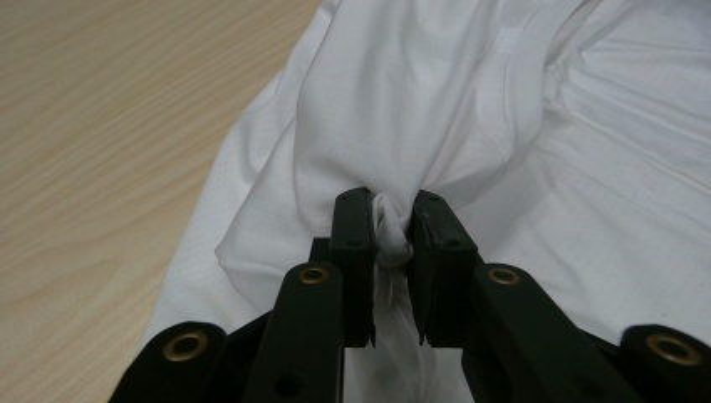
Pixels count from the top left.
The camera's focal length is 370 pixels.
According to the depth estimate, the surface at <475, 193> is 5 in from the camera.
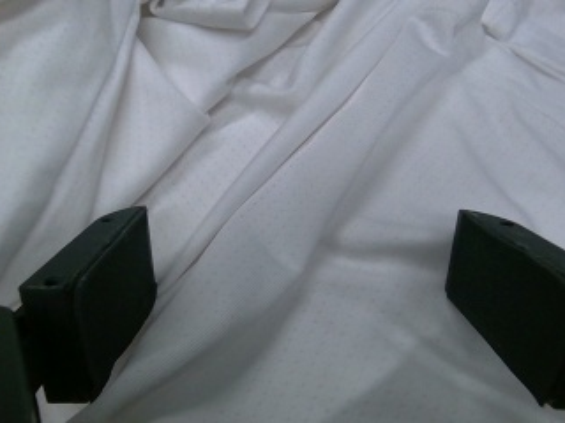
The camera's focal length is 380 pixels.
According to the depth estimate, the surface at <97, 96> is 5 in from the camera.
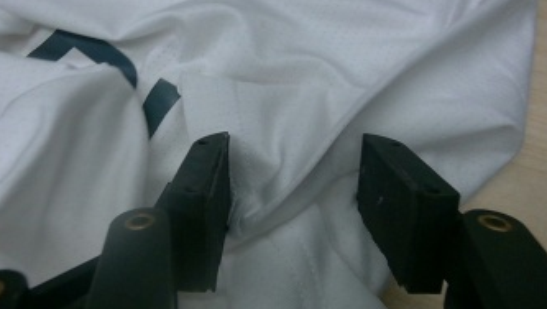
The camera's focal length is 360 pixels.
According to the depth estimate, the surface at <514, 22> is 5 in from the camera.
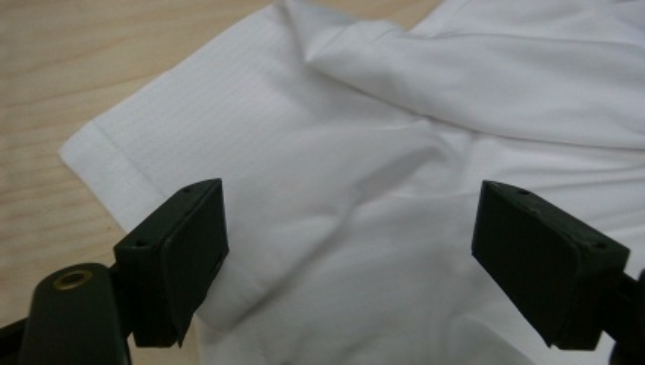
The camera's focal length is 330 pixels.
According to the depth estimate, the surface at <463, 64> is 6 in from the camera.
